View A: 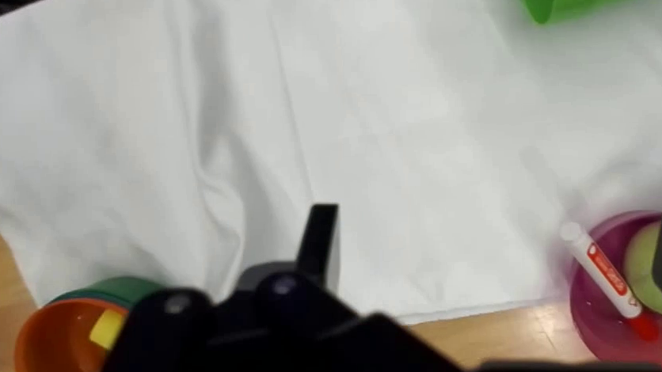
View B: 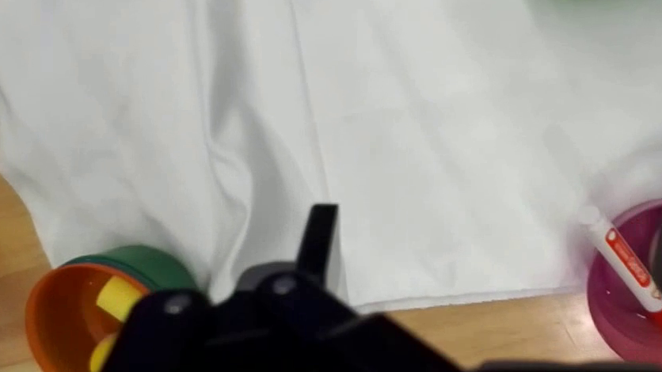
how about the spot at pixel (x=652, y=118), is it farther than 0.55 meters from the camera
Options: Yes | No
No
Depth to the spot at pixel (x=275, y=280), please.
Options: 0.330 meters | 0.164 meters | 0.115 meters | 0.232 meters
0.115 meters
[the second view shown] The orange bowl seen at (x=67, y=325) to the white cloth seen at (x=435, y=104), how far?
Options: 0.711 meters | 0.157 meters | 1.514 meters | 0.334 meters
0.334 meters
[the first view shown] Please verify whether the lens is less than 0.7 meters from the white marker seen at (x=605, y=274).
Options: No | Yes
Yes
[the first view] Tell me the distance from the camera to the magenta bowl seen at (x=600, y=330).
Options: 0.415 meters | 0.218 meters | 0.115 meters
0.415 meters
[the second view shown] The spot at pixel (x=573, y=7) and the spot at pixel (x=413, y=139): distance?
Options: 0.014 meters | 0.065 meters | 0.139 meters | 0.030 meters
0.139 meters
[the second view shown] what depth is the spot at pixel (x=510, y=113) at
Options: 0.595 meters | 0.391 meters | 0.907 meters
0.391 meters
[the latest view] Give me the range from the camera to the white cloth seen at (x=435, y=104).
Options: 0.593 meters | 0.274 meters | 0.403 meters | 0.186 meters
0.403 meters
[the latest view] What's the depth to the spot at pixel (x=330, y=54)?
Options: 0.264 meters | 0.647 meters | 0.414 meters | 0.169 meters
0.414 meters
